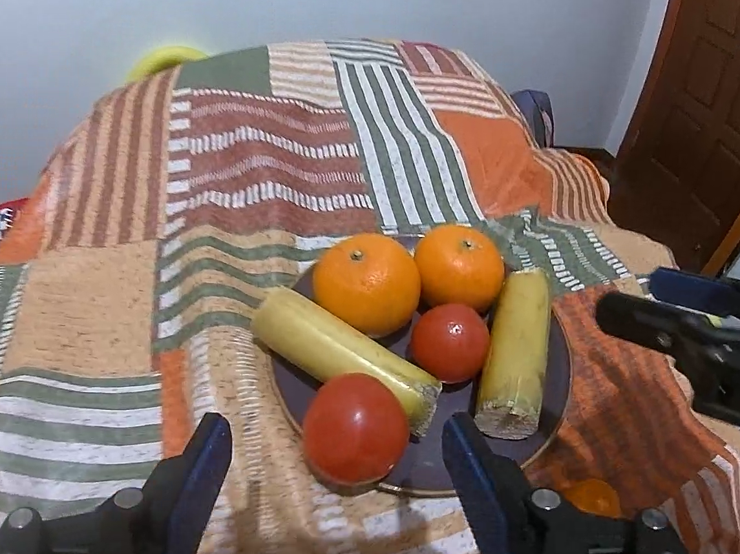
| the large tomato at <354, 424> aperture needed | 4.5 centimetres |
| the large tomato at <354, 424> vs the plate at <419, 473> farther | the plate |
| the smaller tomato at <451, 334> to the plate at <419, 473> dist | 7.8 centimetres |
